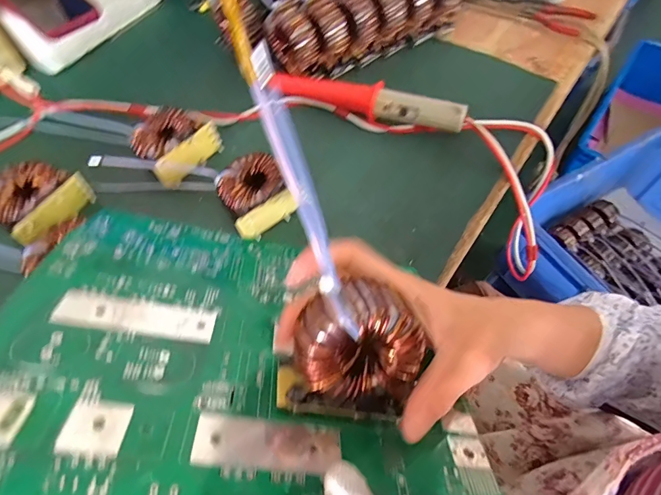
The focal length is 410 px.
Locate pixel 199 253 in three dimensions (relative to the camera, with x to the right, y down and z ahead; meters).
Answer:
(-0.102, 0.004, 0.317)

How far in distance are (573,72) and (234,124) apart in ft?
1.42

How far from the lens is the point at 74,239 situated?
0.29m

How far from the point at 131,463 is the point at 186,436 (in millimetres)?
26

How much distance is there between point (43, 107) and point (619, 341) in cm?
62.0

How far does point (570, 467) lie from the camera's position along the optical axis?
0.38 m

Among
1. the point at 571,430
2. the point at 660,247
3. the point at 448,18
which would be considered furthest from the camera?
the point at 660,247

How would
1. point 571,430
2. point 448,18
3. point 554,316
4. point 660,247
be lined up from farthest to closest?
point 660,247
point 448,18
point 571,430
point 554,316

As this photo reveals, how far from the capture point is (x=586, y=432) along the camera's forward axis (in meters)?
0.41

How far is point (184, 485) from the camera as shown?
0.18 metres

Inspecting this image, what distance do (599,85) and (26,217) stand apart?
0.69m

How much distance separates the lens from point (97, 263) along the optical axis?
278 mm

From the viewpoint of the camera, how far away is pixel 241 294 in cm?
29.0

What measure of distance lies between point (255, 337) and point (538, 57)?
517 mm

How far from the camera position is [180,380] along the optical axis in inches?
8.72

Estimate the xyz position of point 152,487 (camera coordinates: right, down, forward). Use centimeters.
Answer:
(-7.6, 10.3, 17.4)

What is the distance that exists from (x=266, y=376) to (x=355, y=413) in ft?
0.18

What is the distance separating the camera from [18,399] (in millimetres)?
190

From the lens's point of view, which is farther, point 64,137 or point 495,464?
point 64,137

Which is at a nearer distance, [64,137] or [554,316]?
[554,316]

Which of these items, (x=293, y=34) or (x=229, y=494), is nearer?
(x=229, y=494)

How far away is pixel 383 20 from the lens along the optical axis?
48.0 centimetres

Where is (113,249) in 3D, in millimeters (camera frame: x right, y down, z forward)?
(-157, 1, 295)
